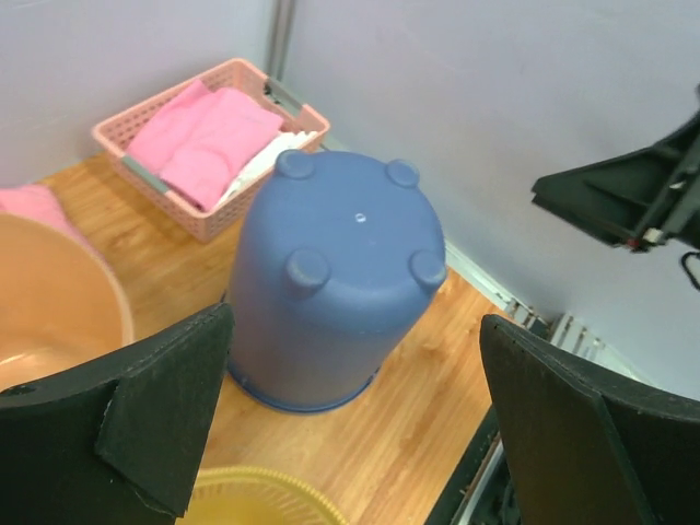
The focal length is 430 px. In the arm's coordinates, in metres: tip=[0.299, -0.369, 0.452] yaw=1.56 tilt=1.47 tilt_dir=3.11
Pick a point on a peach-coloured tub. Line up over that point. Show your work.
Peach-coloured tub: pixel (55, 294)
Going straight down, the gripper lands at: (254, 480)
Error right in the image ~ -0.236 m
Error up in the image ~ 0.143 m
Image right, in the arm's axes = (cos(yaw), sin(yaw)) = (cos(1.56), sin(1.56)) = (0.011, 1.000)
Image up, in the arm's axes = (-sin(yaw), cos(yaw)) = (-1.000, 0.011)
Move = error right * image right + error up * image up = -0.236 * (0.011, 1.000) + 0.143 * (-1.000, 0.011) = (-0.146, -0.234) m
Target = tip + move = (0.299, -0.369) + (-0.146, -0.234) = (0.153, -0.603) m
Length of the move = sqrt((-0.146)**2 + (-0.234)**2) = 0.276 m
Lined up before the move (within 0.02 m)? 0.276 >= 0.02, so no
